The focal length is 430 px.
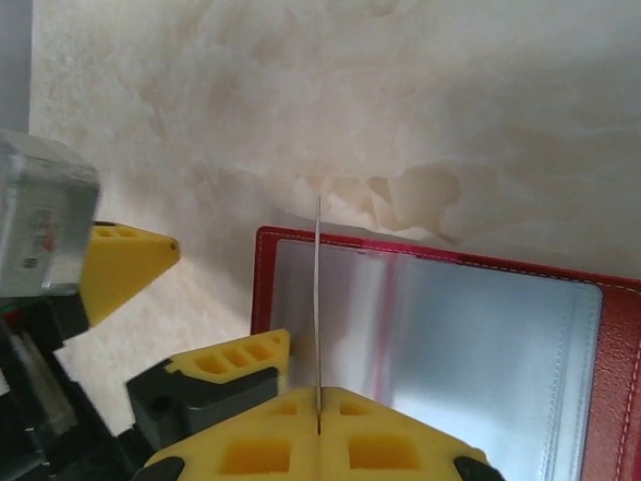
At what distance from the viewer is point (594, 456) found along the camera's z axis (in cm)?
12.7

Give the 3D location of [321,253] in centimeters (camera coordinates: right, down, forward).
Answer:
(0.0, 0.6, 19.7)

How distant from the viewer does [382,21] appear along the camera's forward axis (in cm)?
17.3

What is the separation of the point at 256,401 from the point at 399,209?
0.090 meters

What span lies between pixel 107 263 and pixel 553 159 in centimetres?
20.6

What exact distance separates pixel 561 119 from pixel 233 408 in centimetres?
13.8

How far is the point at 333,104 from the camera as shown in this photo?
0.628ft

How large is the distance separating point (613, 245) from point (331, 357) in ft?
0.392

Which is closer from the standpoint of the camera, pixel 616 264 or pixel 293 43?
pixel 616 264

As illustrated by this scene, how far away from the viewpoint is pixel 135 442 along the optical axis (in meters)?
0.138

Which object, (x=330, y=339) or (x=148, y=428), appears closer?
(x=148, y=428)

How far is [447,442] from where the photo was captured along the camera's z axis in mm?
67

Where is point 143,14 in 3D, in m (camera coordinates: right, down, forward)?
(-0.126, -0.161, 0.305)

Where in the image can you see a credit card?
[316,292]

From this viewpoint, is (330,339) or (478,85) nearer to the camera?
(478,85)

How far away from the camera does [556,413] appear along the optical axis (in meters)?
0.134

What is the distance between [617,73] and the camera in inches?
4.78

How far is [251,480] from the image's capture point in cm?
5.8
